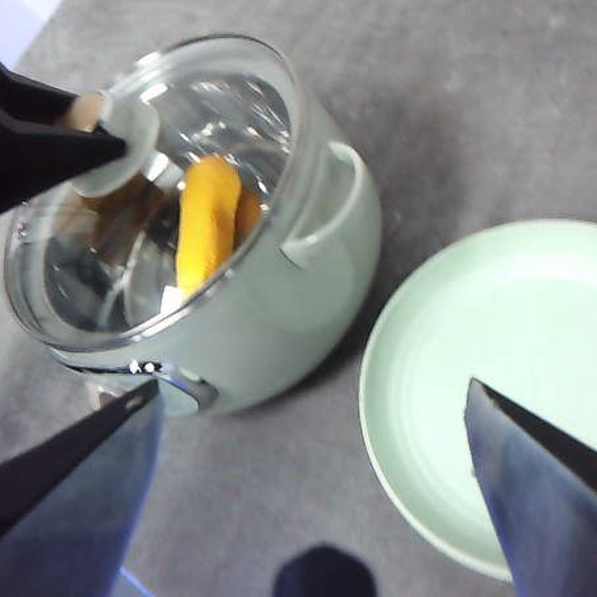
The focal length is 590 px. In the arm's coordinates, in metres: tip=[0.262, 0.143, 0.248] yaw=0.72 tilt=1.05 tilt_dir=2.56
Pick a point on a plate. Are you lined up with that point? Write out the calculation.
Plate: at (541, 362)
Where the gripper would land if lowered straight down: (493, 564)
Error right in the image ~ 0.044 m
Error up in the image ~ 0.108 m
Image right, in the arm's axes = (cos(yaw), sin(yaw)) = (cos(0.72), sin(0.72)) = (0.752, 0.659)
Image up, in the arm's axes = (-sin(yaw), cos(yaw)) = (-0.659, 0.752)
Move = error right * image right + error up * image up = 0.044 * (0.752, 0.659) + 0.108 * (-0.659, 0.752) = (-0.038, 0.110) m
New position = tip + move = (0.262, 0.143) + (-0.038, 0.110) = (0.224, 0.253) m
Length of the move = sqrt((-0.038)**2 + 0.110**2) = 0.116 m
Lined up (within 0.02 m)? 0.116 >= 0.02, so no
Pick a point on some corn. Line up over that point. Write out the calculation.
Corn: at (207, 224)
Where the gripper would land if lowered straight down: (493, 564)
Error right in the image ~ -0.147 m
Error up in the image ~ 0.214 m
Image right, in the arm's axes = (cos(yaw), sin(yaw)) = (cos(0.72), sin(0.72)) = (0.752, 0.659)
Image up, in the arm's axes = (-sin(yaw), cos(yaw)) = (-0.659, 0.752)
Move = error right * image right + error up * image up = -0.147 * (0.752, 0.659) + 0.214 * (-0.659, 0.752) = (-0.252, 0.064) m
New position = tip + move = (0.262, 0.143) + (-0.252, 0.064) = (0.010, 0.207) m
Length of the move = sqrt((-0.252)**2 + 0.064**2) = 0.260 m
Lined up to begin with (within 0.02 m)? 0.260 >= 0.02, so no
